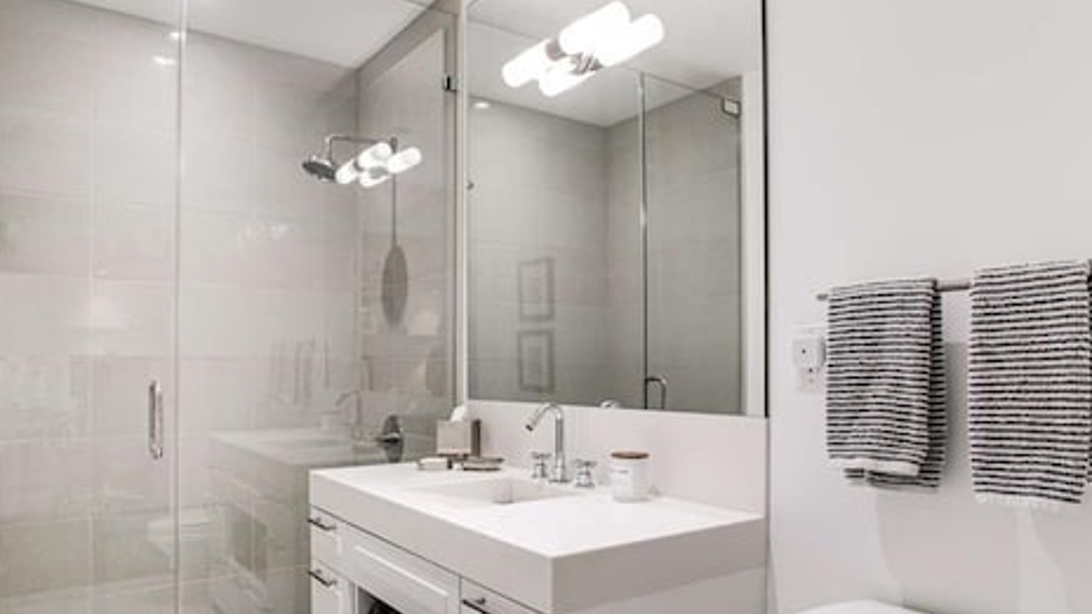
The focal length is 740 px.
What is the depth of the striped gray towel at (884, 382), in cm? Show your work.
Edges: (884, 280), (888, 487)
Actual size ≈ 35.3 cm
Apparent size = sqrt((888 - 884)^2 + (487 - 280)^2) = 207 px
Distance = focal length * actual size / apparent size = 740 * 35.3 / 207 = 126.2 cm
